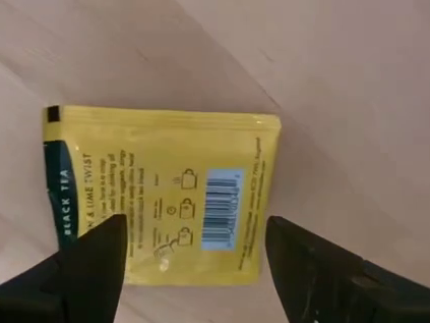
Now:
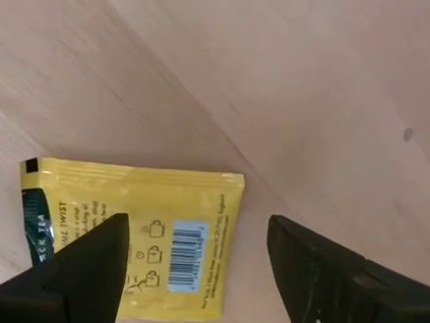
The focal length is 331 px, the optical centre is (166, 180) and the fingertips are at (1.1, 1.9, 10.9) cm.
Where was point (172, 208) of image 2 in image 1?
[204, 154]
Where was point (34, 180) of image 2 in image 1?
[55, 131]
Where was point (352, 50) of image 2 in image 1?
out of view
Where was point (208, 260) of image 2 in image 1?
[245, 212]
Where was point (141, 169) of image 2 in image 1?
[169, 113]
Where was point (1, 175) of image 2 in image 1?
[24, 147]
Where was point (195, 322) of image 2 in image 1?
[231, 286]
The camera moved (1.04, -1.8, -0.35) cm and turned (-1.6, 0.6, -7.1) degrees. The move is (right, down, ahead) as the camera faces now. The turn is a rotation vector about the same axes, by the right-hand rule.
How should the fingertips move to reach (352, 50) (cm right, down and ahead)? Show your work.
In image 1: out of view, so can't triangulate
Estimated depth ≈ 10.2 cm
Right of the camera = (x − centre x) × depth / focal length = (352 − 166) × 10.2 / 331 = 5.7 cm
Down from the camera = (y − centre y) × depth / focal length = (50 − 180) × 10.2 / 331 = -4.0 cm
Offset = (right, down, depth) − fingertips = (5.7, -4.0, 10.2) − (1.1, 1.9, 10.9) = (4.6, -5.9, -0.7) cm
Would the fingertips close on that exact spot? no
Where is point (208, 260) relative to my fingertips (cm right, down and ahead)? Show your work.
In image 1: (245, 212)
Lens distortion: small
With the camera's turn undone = (245, 212) rotated by (1.6, -0.6, 7.1) degrees = (237, 212)
Shift in y = 212 − 260 = -48 px
Pixels from centre = 212 − 180 = 32 px
Depth = (focal length × move down − pixels from centre × move ahead) / shift = (331 × (-1.8) − 32 × (-0.35)) / (-48) = (-595.8 − (-11.2)) / (-48) = -584.6 / (-48) = 12.2 cm
Right of the camera = (x − centre x) × depth / focal length = (208 − 166) × 12.2 / 331 = 1.5 cm
Down from the camera = (y − centre y) × depth / focal length = (260 − 180) × 12.2 / 331 = 2.9 cm
Offset = (right, down, depth) − fingertips = (1.5, 2.9, 12.2) − (1.1, 1.9, 10.9) = (0.4, 1.0, 1.3) cm
Would the fingertips close on that exact spot? maybe
